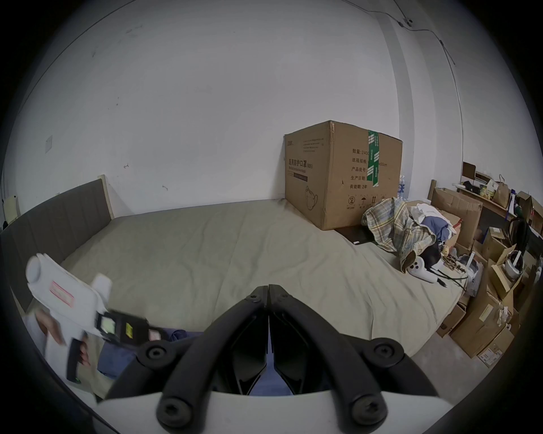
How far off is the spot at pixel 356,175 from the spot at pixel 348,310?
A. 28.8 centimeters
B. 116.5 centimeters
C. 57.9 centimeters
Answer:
C. 57.9 centimeters
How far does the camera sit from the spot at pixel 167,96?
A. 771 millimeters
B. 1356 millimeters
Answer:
A. 771 millimeters
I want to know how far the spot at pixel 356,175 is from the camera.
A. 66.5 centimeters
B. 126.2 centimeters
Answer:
A. 66.5 centimeters
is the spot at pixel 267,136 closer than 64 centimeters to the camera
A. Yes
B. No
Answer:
B. No
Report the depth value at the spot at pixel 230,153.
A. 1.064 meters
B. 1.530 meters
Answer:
A. 1.064 meters
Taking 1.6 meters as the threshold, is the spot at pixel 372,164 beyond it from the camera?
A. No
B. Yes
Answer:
A. No
